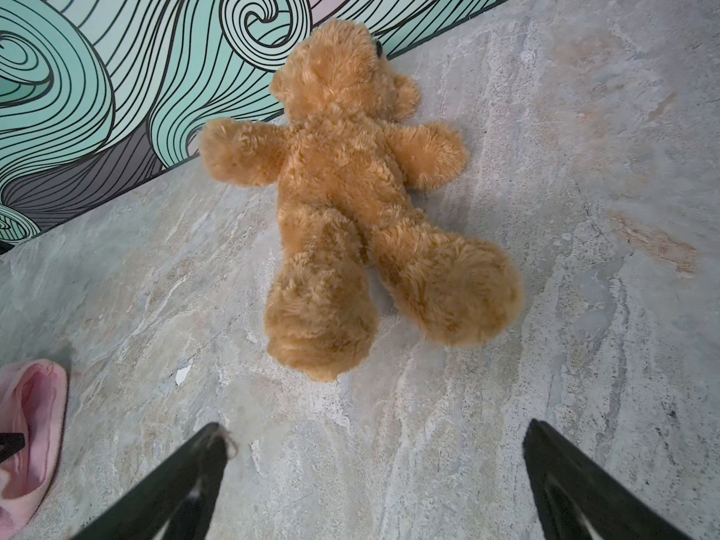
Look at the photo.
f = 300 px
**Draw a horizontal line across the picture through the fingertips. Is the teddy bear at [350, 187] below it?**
No.

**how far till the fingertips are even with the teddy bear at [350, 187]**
6.3 inches.

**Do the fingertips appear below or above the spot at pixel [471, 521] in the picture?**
Above.

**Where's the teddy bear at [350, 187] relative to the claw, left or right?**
Left.

